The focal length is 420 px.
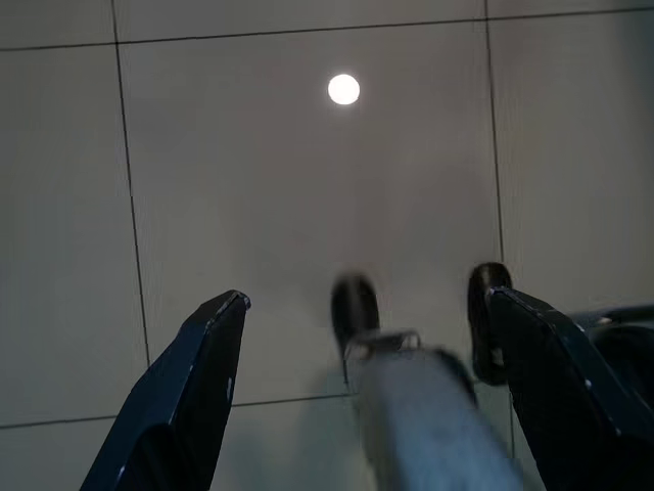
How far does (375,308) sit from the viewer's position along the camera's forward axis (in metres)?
0.63

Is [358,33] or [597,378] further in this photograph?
[358,33]

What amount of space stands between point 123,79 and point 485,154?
55.6cm

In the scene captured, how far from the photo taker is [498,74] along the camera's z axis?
2.112ft

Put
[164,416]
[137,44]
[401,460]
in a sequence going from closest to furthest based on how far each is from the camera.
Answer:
[164,416]
[401,460]
[137,44]

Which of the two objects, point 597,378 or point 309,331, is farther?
point 309,331

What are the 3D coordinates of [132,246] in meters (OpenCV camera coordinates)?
(-0.296, 0.002, 0.620)

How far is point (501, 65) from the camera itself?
25.37 inches

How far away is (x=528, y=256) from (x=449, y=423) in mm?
524

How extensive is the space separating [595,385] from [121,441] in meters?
0.08

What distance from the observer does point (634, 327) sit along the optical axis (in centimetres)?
31.2

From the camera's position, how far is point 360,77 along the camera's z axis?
0.62m

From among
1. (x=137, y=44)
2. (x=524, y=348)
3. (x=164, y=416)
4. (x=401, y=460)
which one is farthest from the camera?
(x=137, y=44)

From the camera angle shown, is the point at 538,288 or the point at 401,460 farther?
the point at 538,288

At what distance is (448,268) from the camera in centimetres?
64.1

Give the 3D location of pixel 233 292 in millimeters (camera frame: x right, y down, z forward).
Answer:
(-25, 12, 108)

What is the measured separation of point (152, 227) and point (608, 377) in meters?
0.64

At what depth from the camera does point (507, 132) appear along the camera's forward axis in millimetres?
645

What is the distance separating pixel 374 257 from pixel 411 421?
1.422 feet

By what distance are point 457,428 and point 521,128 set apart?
576 millimetres

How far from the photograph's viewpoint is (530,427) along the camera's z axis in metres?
0.09

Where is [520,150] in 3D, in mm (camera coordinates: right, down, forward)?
(297, -146, 648)

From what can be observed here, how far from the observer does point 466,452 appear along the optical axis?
184 millimetres
